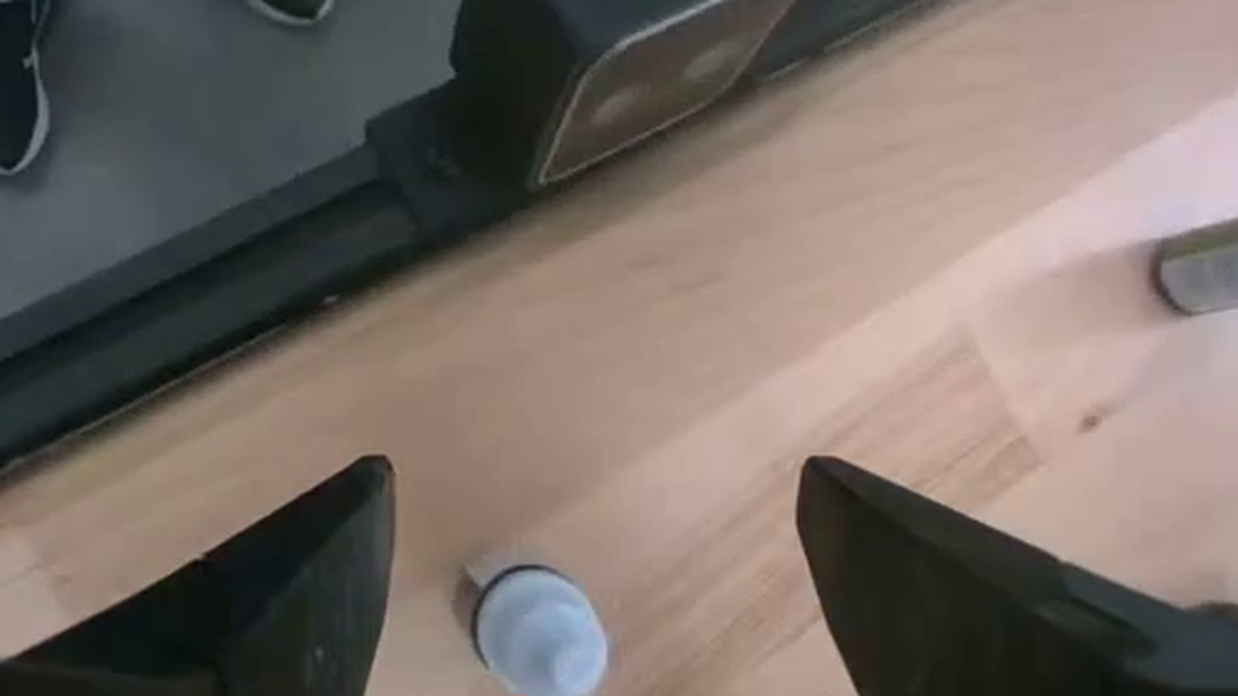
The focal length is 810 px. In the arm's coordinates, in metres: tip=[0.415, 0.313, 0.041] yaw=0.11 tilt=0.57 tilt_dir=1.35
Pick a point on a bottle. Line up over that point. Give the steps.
Bottle: pixel (1226, 266)
Where the gripper would land: (512, 502)
Error right in the image ≈ 0.148 m
Error up in the image ≈ 0.050 m
Image right, in the arm's axes = (cos(yaw), sin(yaw)) = (cos(0.11), sin(0.11)) = (0.994, 0.110)
Image up, in the arm's axes = (-sin(yaw), cos(yaw)) = (-0.110, 0.994)
Move = error right · image right + error up · image up = 0.148 · (0.994, 0.110) + 0.050 · (-0.110, 0.994) = (0.142, 0.066) m
Goal = tip + move = (0.415, 0.313) + (0.142, 0.066) = (0.557, 0.379) m
Distance to move = √(0.142² + 0.066²) = 0.157 m
Already lined up (within 0.02 m)? 0.157 ≥ 0.02, so no
